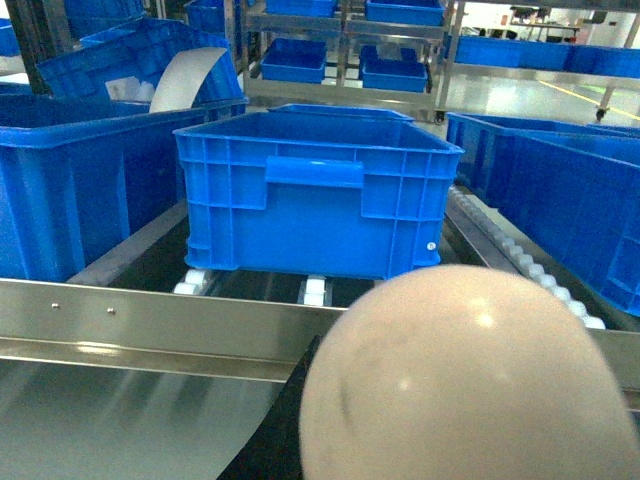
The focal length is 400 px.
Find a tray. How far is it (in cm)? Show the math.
Position in the image: (309, 189)
Edge pixels: (186, 183), (446, 197)
Apparent size = sqrt((446 - 186)**2 + (197 - 183)**2) = 260 px
Physical size ~ 28.9 cm
Depth = focal length * physical size / apparent size = 400 * 28.9 / 260 = 44.5 cm
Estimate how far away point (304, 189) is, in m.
0.442
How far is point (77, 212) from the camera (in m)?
0.420
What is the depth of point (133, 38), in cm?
79.7
